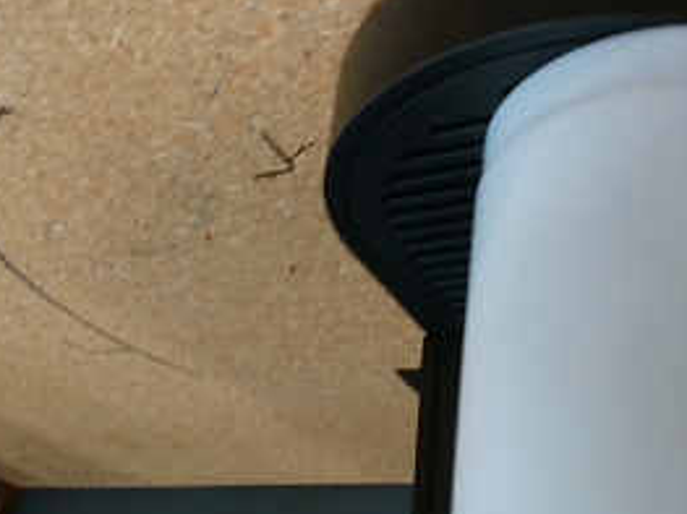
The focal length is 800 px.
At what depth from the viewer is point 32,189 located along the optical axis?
0.816 feet

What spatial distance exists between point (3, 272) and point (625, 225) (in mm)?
257

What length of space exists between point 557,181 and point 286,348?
23.3 cm

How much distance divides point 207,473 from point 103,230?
333 mm

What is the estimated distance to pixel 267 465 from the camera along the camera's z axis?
1.710ft

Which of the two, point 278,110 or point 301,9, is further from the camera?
point 278,110

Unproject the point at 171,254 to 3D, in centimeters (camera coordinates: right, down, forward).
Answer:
(-5.9, -0.1, 27.6)

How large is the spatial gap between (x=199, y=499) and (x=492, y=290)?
51.6 centimetres

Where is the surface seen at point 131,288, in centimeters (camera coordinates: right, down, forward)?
(-7.9, 1.2, 30.5)

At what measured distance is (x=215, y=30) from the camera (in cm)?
17.7

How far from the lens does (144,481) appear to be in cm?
60.5

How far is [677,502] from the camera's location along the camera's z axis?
95 millimetres

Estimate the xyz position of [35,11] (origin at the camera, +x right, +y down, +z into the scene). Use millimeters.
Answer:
(-68, -55, 180)

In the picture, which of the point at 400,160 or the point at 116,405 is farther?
the point at 116,405

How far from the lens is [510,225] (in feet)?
0.406

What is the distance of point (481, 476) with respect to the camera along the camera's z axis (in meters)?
0.110

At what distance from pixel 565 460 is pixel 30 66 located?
0.520 feet

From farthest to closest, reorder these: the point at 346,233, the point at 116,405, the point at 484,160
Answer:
1. the point at 116,405
2. the point at 346,233
3. the point at 484,160

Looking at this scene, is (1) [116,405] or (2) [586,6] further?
(1) [116,405]

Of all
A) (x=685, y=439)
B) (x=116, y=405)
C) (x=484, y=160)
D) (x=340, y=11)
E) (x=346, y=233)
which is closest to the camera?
(x=685, y=439)

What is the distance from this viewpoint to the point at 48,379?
16.33 inches

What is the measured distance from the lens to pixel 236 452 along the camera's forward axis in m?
0.503

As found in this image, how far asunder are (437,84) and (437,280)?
0.074 m
